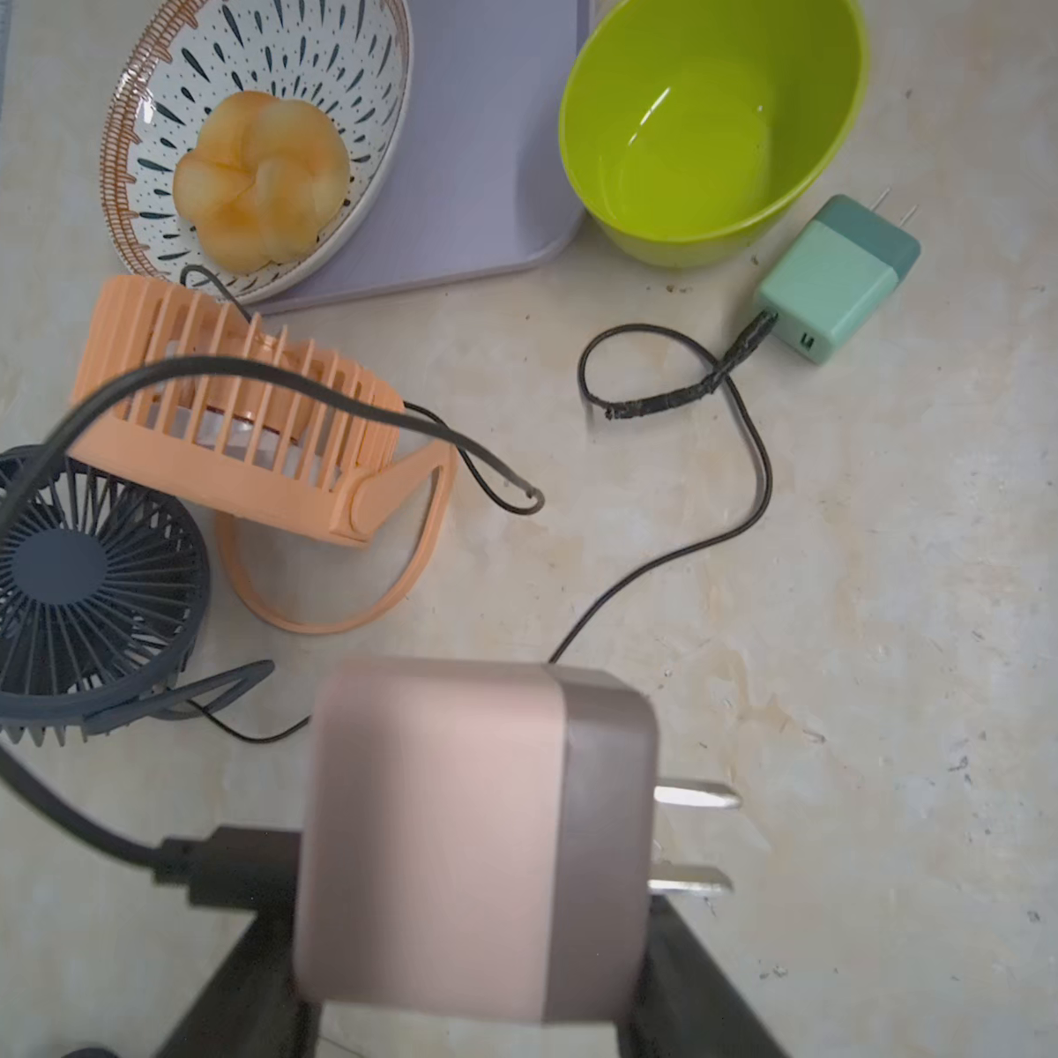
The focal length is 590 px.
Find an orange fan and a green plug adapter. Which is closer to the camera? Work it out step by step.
Orange fan: pixel (242, 446), depth ≈ 20.1 cm
Green plug adapter: pixel (847, 262), depth ≈ 23.3 cm
Compare the depths: 20.1 < 23.3
Answer: orange fan
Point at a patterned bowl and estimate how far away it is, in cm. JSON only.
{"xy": [324, 53], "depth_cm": 33.3}
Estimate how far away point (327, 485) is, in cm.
21.3
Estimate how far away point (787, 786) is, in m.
0.244
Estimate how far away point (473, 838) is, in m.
0.070
